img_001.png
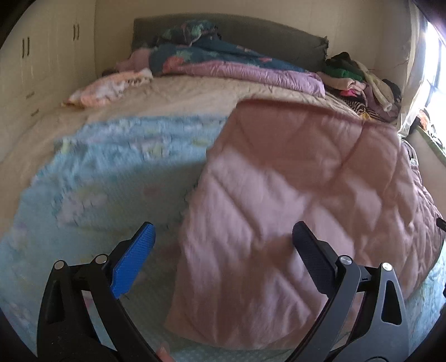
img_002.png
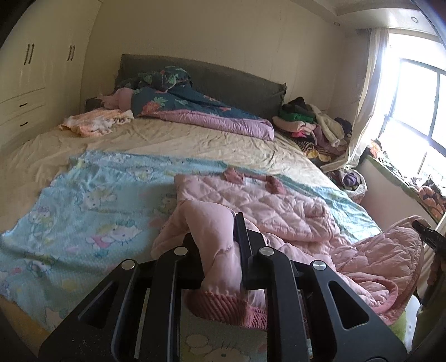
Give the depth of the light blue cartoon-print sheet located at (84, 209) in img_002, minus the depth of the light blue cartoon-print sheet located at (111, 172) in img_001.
0.065 m.

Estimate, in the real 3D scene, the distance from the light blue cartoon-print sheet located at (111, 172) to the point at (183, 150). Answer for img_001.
0.145 m.

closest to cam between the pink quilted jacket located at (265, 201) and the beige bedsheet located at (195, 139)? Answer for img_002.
The pink quilted jacket.

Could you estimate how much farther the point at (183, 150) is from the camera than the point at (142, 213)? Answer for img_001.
0.109 m.

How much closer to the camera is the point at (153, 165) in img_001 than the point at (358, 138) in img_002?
1.188 m.

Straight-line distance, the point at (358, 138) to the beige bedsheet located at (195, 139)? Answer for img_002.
1.800 m.

